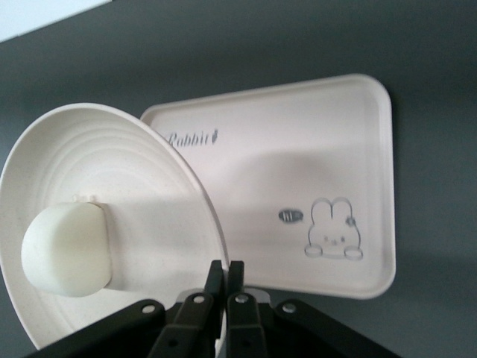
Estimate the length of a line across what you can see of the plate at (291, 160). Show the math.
True size: about 22.7 cm
Edge pixels: (262, 89), (294, 290)
Size in the image = sqrt((294 - 262)^2 + (290 - 89)^2) = 204 px
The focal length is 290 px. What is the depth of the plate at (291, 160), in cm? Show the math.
Distance from the camera = focal length * true size / size in the image = 290 * 22.7 / 204 = 32.3 cm
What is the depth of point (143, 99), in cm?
38.8
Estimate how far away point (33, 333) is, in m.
0.199
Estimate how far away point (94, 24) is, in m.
0.416
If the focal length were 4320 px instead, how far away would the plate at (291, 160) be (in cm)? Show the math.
Distance from the camera = focal length * true size / size in the image = 4320 * 22.7 / 204 = 480.7 cm
